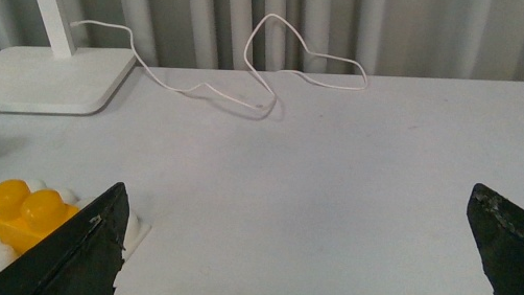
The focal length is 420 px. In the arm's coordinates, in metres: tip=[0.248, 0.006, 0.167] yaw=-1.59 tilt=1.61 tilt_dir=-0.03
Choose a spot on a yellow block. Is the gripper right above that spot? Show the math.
Yellow block: at (22, 218)
Spot straight below the gripper: below the picture
Gap right in the picture ~ -0.174 m
Gap up in the picture ~ 0.136 m
Picture right, in the arm's axes = (cos(yaw), sin(yaw)) = (cos(-1.59), sin(-1.59)) = (-0.019, -1.000)
Picture up, in the arm's axes = (-sin(yaw), cos(yaw)) = (1.000, -0.019)
Move = gap right * picture right + gap up * picture up = -0.174 * (-0.019, -1.000) + 0.136 * (1.000, -0.019) = (0.139, 0.171) m
Goal = tip + move = (0.248, 0.006) + (0.139, 0.171) = (0.387, 0.177) m
Length of the move = sqrt(0.139**2 + 0.171**2) = 0.220 m
Lined up (within 0.02 m)? 0.220 >= 0.02, so no
